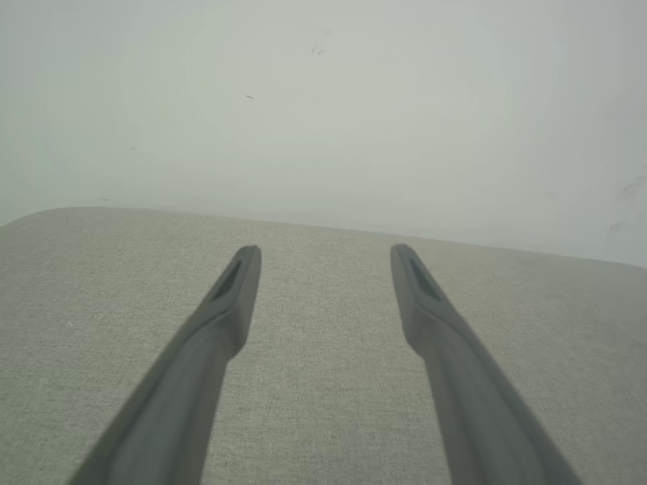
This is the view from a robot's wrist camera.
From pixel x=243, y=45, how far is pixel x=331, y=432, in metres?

0.568

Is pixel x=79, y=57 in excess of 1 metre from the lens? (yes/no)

No.

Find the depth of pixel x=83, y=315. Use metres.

0.279

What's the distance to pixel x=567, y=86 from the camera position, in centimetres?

58.1

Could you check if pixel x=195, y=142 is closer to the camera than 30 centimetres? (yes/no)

No.

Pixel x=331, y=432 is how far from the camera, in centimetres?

22.1

